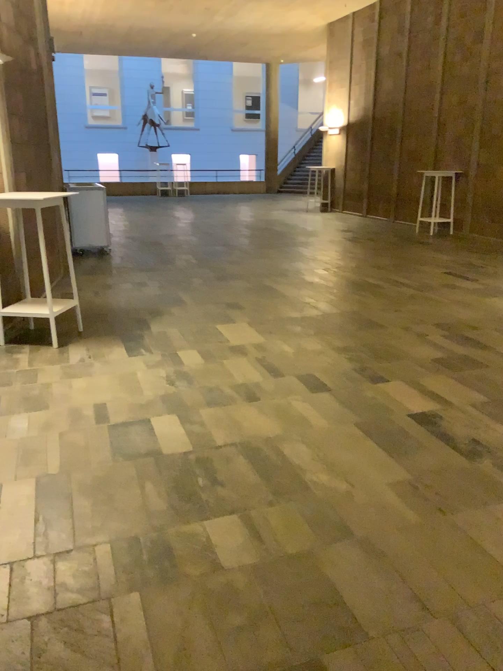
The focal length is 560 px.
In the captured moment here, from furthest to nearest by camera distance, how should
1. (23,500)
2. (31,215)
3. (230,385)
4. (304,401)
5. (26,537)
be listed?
(31,215) → (230,385) → (304,401) → (23,500) → (26,537)

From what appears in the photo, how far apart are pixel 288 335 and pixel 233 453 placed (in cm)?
193

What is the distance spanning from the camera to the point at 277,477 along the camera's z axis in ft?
8.80

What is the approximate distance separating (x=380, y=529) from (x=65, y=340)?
3.13 meters

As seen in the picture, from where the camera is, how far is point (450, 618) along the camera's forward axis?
1881 mm

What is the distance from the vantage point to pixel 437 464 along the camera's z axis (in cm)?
280

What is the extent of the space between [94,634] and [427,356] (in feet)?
10.5

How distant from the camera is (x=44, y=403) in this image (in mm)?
3447

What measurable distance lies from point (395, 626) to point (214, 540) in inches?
29.6

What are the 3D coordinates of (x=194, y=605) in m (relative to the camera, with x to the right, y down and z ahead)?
(-0.20, 0.96, 1.93)

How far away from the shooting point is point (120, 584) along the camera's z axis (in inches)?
79.1

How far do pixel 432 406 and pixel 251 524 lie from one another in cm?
161

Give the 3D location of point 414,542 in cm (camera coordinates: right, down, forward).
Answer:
(66, 86, 223)

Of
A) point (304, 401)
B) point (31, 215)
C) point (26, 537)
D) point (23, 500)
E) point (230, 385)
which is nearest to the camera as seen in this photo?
point (26, 537)

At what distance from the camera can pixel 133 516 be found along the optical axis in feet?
7.81

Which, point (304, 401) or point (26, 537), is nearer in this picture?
point (26, 537)

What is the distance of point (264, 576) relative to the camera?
206cm

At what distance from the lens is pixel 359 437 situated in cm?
306

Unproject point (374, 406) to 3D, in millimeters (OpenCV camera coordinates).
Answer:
(768, 483, 3436)

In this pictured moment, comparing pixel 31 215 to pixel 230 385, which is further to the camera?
pixel 31 215

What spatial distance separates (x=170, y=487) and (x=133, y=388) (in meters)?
1.21

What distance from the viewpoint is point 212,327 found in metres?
4.85

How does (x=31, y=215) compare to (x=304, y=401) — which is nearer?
(x=304, y=401)
